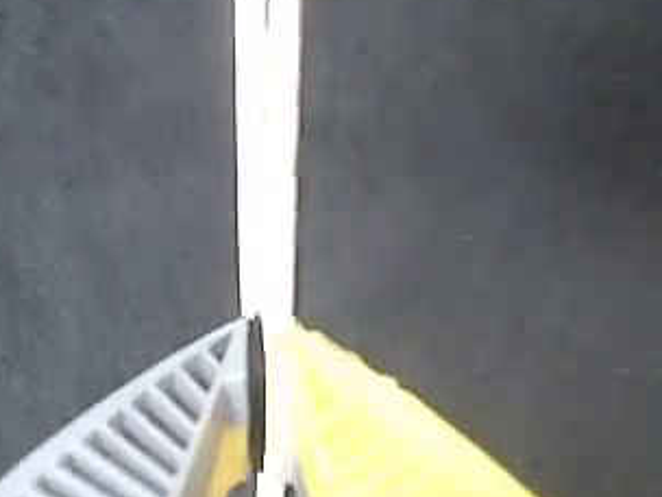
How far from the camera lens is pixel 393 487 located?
10.1 cm

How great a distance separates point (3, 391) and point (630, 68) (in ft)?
0.500

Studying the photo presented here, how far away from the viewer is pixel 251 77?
0.202 metres

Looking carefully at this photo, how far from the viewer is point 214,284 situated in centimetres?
21.5

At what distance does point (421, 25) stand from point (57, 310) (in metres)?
0.100

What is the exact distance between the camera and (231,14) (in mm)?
200

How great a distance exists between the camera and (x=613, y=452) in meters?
0.219

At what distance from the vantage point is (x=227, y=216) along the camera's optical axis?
0.211 meters

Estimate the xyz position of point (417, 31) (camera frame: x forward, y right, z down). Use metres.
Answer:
(0.198, 0.017, -0.044)

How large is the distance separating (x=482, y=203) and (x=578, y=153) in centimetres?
2.2

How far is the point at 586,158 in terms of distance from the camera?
0.203m

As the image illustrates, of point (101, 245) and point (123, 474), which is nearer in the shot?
point (123, 474)

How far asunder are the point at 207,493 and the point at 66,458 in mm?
16

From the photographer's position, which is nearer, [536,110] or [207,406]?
[207,406]

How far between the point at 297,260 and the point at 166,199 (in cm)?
3.1

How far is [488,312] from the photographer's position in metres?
0.213

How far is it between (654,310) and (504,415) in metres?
0.039

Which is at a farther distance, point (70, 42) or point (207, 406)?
point (70, 42)

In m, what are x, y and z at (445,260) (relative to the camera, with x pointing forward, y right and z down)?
(0.210, 0.024, 0.002)

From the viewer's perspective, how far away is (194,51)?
0.663 ft

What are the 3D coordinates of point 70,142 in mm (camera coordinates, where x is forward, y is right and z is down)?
(209, -55, -22)
